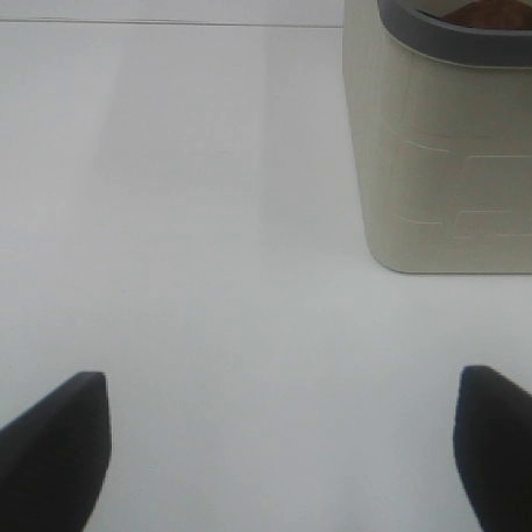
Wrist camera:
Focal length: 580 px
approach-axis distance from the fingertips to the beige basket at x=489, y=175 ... 24.8 cm.
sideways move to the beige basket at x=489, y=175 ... Right by 13.3 cm.
